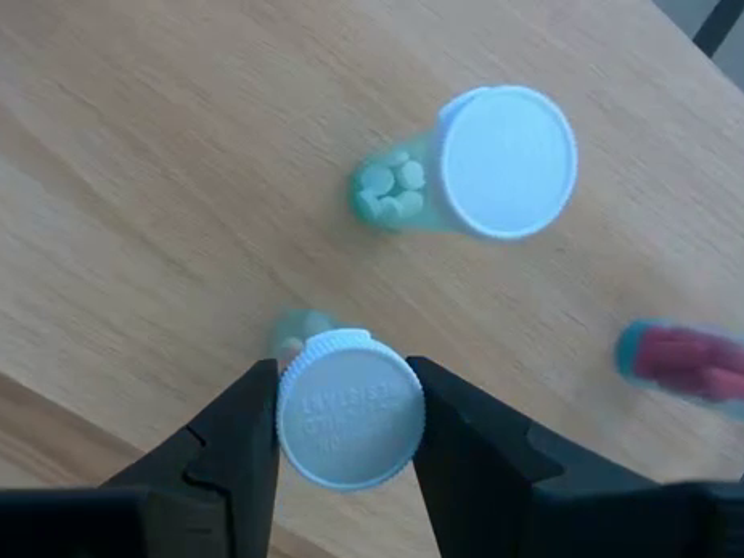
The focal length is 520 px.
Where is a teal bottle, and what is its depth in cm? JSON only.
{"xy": [351, 410], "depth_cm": 8.7}
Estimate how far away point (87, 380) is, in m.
0.139
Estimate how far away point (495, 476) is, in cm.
6.7
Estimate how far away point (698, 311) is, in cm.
17.5
